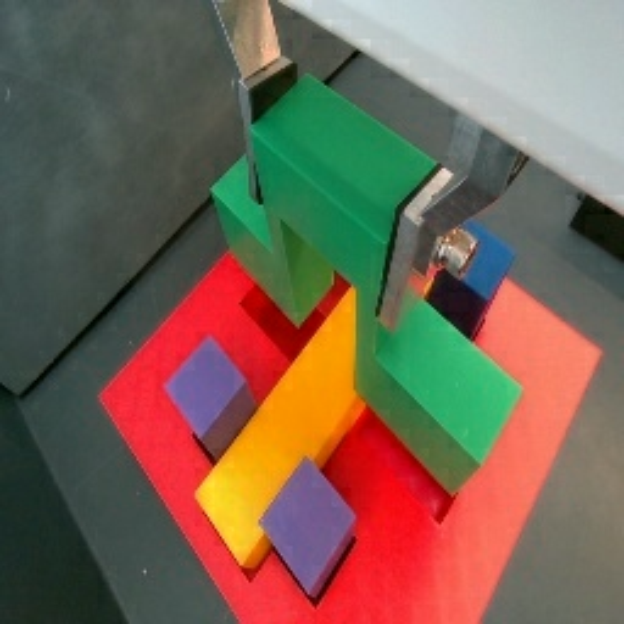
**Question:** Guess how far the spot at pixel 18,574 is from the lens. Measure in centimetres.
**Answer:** About 21 centimetres.

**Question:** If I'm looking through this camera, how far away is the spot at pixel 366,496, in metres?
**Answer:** About 0.21 metres.

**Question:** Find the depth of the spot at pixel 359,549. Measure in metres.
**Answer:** About 0.20 metres.

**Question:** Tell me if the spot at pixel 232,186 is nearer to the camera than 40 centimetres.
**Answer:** Yes.

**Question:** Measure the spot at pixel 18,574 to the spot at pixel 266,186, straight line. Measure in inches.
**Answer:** About 8 inches.

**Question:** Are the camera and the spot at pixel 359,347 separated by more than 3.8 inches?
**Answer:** Yes.

